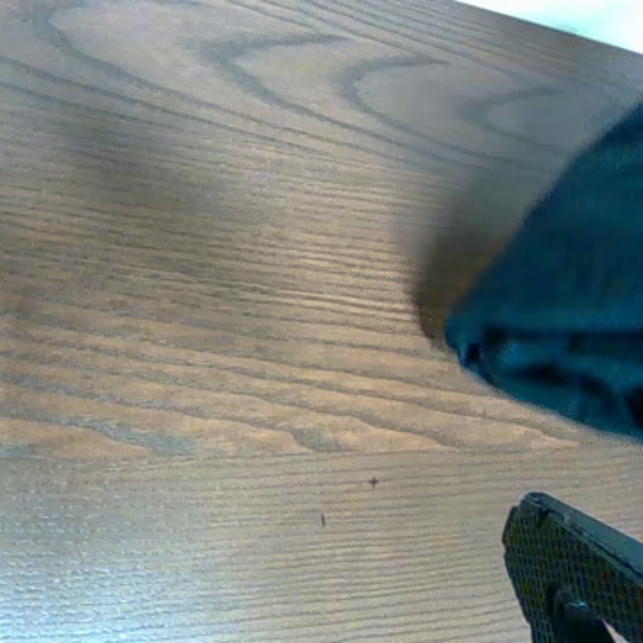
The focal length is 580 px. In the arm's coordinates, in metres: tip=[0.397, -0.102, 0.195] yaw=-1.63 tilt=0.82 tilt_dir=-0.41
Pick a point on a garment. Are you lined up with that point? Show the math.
Garment: pixel (627, 320)
Where the gripper would land, going straight down: (87, 508)
Offset right in the picture ≈ 0.204 m
Offset up in the picture ≈ 0.079 m
Picture right, in the arm's axes = (cos(yaw), sin(yaw)) = (cos(-1.63), sin(-1.63)) = (-0.059, -0.998)
Picture up, in the arm's axes = (-sin(yaw), cos(yaw)) = (0.998, -0.059)
Move = offset right × picture right + offset up × picture up = 0.204 × (-0.059, -0.998) + 0.079 × (0.998, -0.059) = (0.067, -0.208) m
Target = tip + move = (0.397, -0.102) + (0.067, -0.208) = (0.464, -0.310) m
Distance to move = √(0.067² + (-0.208)²) = 0.219 m
Lined up (within 0.02 m)? 0.219 ≥ 0.02, so no
